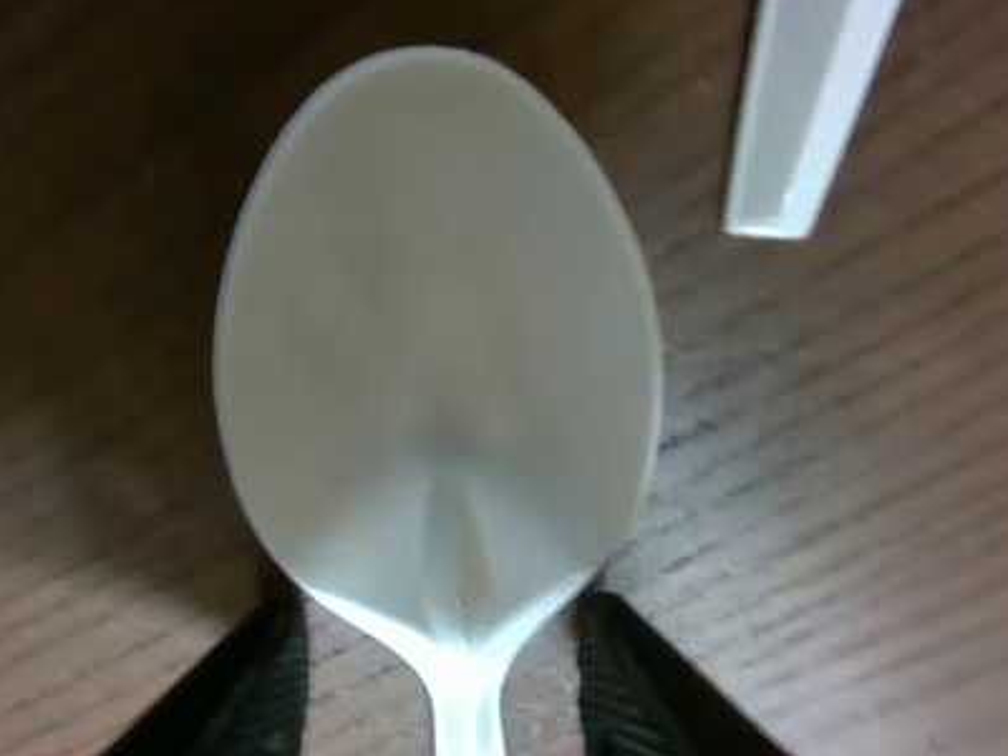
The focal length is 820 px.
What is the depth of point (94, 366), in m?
0.078
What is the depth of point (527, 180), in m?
0.070
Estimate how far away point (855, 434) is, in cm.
8.7
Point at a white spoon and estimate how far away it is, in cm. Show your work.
Pixel: (439, 328)
Edge pixels: (223, 433), (656, 433)
Size in the image = 656 − 223 = 433 px
Actual size ≈ 4.3 cm
Depth = focal length × actual size ÷ size in the image = 820 × 4.3 ÷ 433 = 8.1 cm
